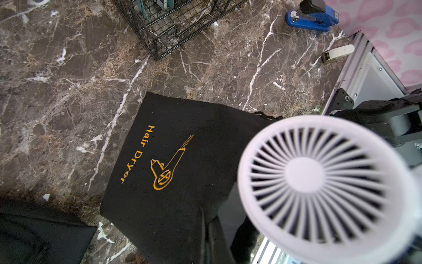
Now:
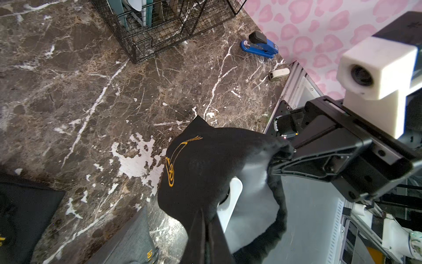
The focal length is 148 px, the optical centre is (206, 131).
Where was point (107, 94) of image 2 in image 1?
[128, 102]
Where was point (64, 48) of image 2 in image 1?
[76, 50]
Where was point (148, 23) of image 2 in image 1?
[169, 4]
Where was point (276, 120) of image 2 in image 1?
[331, 116]
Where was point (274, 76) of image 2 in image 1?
[331, 58]
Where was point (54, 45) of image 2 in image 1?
[65, 48]
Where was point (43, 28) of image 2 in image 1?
[51, 27]
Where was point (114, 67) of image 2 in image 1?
[133, 68]
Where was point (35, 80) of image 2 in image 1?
[50, 93]
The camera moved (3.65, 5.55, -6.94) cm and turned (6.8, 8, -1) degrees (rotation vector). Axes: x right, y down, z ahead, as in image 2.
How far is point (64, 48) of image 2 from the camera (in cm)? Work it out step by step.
Match in image 1: (76, 50)
Lens distortion: small, but non-square pixels can throw off triangulation
Depth ≈ 30.8 cm
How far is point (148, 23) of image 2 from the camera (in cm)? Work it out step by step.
Match in image 1: (169, 4)
Lens distortion: small, but non-square pixels can throw off triangulation
Depth ≈ 37.2 cm
